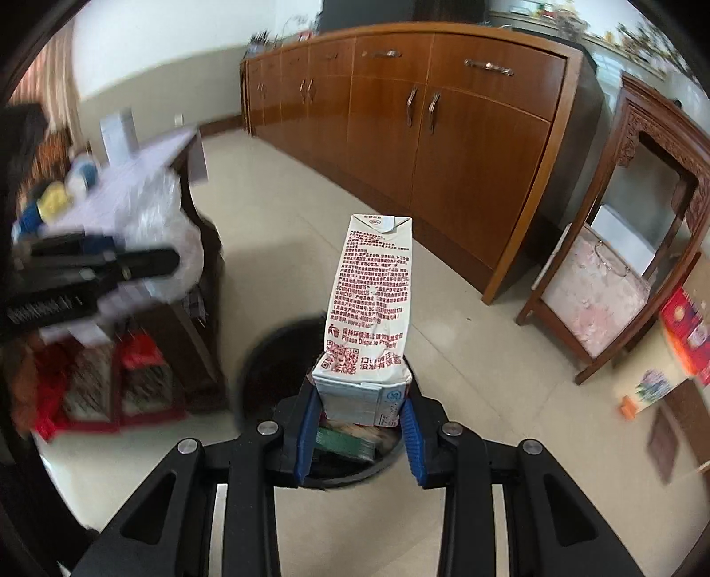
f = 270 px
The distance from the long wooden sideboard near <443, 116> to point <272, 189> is 89 cm.
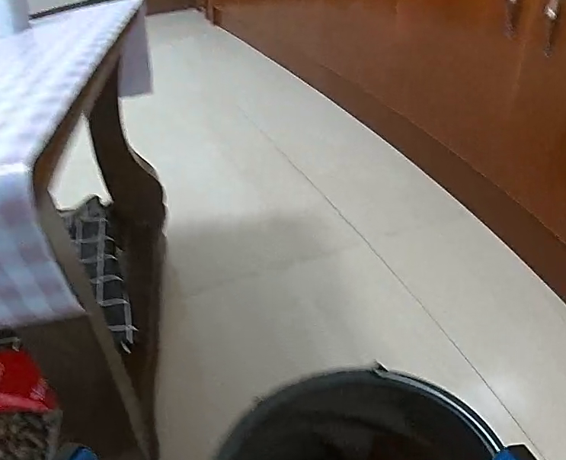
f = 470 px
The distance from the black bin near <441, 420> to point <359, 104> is 107 cm.
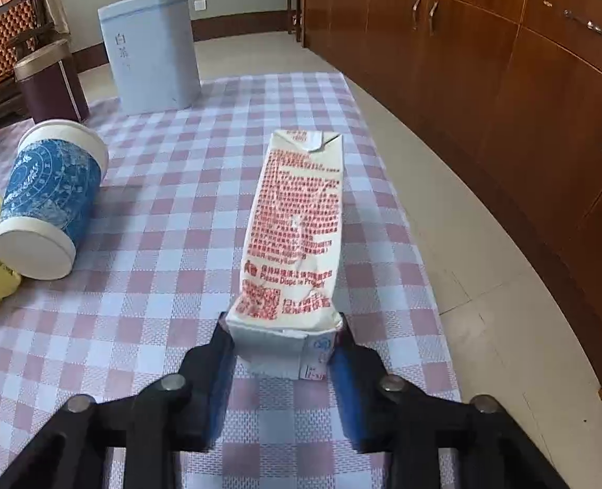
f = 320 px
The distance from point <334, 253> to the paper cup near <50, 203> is 15 cm.
